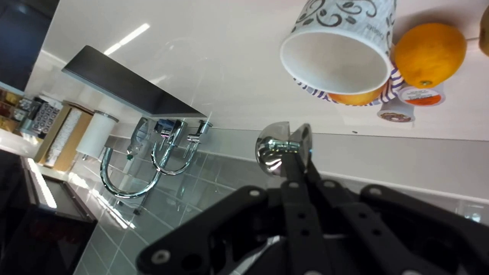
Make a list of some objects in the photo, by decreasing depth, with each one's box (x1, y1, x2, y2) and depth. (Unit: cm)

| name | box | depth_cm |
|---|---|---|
| brown cardboard box | [34, 103, 93, 171] | 148.2 |
| paper towel roll | [76, 111, 118, 158] | 140.5 |
| chrome faucet | [100, 120, 212, 199] | 103.1 |
| coffee pod | [377, 98, 415, 123] | 38.3 |
| orange fruit | [329, 83, 387, 106] | 36.1 |
| coffee pod | [398, 83, 446, 107] | 34.0 |
| blue striped bowl | [294, 64, 405, 107] | 34.0 |
| orange fruit | [394, 23, 467, 88] | 27.0 |

